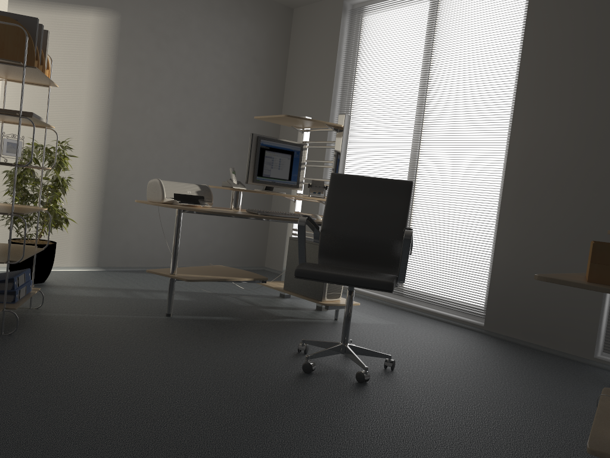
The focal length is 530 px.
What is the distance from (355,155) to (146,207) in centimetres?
215

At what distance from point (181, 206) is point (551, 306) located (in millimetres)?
2654

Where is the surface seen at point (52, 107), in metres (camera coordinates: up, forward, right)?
(1.03, 4.45, -2.12)

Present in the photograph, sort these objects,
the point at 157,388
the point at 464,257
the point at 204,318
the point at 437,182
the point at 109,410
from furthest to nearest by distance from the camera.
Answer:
1. the point at 437,182
2. the point at 464,257
3. the point at 204,318
4. the point at 157,388
5. the point at 109,410

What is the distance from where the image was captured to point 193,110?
5318 millimetres

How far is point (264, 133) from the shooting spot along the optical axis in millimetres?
5939

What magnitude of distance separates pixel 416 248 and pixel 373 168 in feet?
3.11

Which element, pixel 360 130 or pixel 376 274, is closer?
pixel 376 274

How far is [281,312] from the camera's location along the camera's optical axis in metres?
4.01

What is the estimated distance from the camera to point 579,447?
2.15 m

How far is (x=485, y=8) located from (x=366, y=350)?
3.08m

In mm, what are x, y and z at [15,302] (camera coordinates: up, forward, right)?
(-392, 2836, -1556)

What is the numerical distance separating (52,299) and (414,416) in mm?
2572

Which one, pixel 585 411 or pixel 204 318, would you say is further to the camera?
pixel 204 318

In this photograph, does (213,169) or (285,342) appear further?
(213,169)

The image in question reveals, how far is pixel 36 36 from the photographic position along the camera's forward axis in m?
2.88

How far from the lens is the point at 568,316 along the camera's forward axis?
3638 mm

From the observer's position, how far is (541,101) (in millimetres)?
3845

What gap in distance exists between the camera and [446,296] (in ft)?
14.5

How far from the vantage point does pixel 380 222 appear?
2.99 metres

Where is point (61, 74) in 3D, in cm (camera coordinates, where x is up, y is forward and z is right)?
(131, 446, -206)

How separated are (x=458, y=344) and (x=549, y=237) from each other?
3.31ft

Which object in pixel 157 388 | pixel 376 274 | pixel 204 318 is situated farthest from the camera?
pixel 204 318
